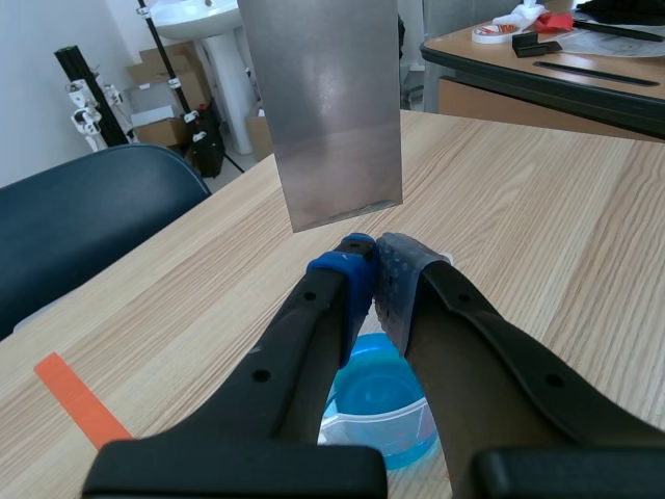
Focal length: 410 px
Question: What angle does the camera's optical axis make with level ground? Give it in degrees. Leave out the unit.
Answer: 40

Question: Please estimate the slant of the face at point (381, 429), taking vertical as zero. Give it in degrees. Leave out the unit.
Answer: 5

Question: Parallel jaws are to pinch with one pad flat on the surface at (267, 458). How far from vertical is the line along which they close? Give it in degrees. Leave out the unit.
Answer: 17

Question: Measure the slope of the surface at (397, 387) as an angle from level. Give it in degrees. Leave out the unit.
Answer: 6

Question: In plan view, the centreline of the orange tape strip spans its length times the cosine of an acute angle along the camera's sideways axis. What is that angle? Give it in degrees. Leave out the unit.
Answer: 38

